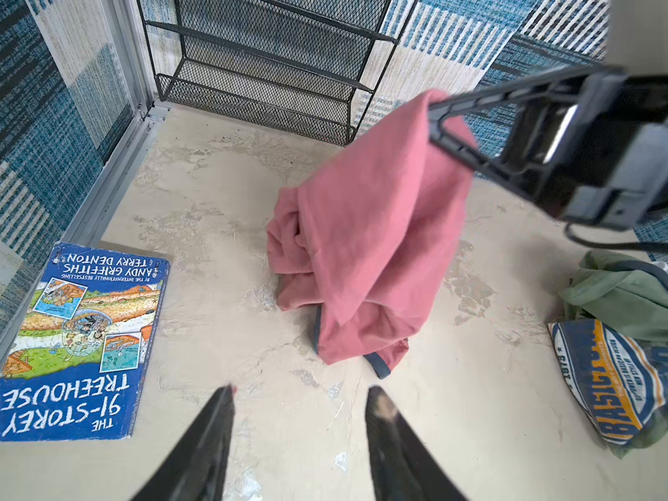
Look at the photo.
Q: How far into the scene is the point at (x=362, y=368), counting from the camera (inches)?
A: 16.1
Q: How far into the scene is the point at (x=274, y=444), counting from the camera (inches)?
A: 13.1
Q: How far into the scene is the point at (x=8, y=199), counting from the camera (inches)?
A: 11.6
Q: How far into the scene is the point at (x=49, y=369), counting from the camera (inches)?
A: 10.5
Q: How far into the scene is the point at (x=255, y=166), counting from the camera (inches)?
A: 20.4
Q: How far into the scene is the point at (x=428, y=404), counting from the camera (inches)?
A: 16.4
